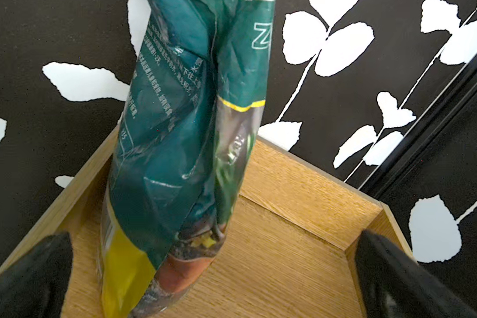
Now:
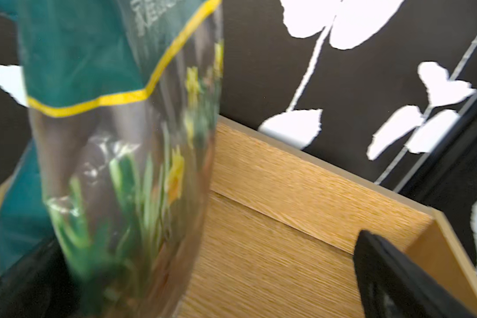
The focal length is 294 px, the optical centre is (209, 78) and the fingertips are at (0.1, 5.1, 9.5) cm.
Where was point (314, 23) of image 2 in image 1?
[304, 54]
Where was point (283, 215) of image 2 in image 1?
[270, 203]
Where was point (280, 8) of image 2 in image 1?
[282, 40]
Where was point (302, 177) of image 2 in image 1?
[289, 173]
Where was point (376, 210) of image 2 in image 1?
[342, 201]
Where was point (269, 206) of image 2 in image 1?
[260, 196]
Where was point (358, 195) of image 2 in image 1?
[329, 189]
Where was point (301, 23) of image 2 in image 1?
[295, 53]
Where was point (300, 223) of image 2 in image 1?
[283, 211]
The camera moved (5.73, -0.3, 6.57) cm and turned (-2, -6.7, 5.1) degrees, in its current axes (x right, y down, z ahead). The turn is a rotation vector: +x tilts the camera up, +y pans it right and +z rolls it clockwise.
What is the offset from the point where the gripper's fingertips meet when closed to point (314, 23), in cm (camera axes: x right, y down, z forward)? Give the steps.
Match in image 1: (304, 54)
Lens distortion: small
Without the rotation = (304, 54) rotated by (2, 6.7, -5.1) degrees = (341, 32)
Shift in x = 341 − 314 = 27 px
Pixels from centre = 341 − 209 = 132 px
Depth = (focal length × move right − pixels from centre × move ahead) / shift = (294 × 5.73 − 132 × 6.57) / 27 = (1684.62 − 867.24) / 27 = 817.38 / 27 = 30.3 cm
Right of the camera ≈ 10.8 cm
Down from the camera ≈ -5.2 cm
From the fingertips = (right, down, depth) − fingertips = (10.8, -5.2, 30.3) − (0.1, 5.1, 9.5) = (10.7, -10.3, 20.8) cm
Would closing now pinch that exact spot? no
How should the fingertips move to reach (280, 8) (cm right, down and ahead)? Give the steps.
Match in image 1: (282, 40)
Lens distortion: small
Without the rotation = (282, 40) rotated by (2, 6.7, -5.1) degrees = (316, 20)
Shift in x = 316 − 280 = 36 px
Pixels from centre = 316 − 209 = 107 px
Depth = (focal length × move right − pixels from centre × move ahead) / shift = (294 × 5.73 − 107 × 6.57) / 36 = (1684.62 − 702.99) / 36 = 981.63 / 36 = 27.3 cm
Right of the camera ≈ 6.5 cm
Down from the camera ≈ -6.0 cm
From the fingertips = (right, down, depth) − fingertips = (6.5, -6.0, 27.3) − (0.1, 5.1, 9.5) = (6.4, -11.1, 17.8) cm
Would closing now pinch that exact spot? no
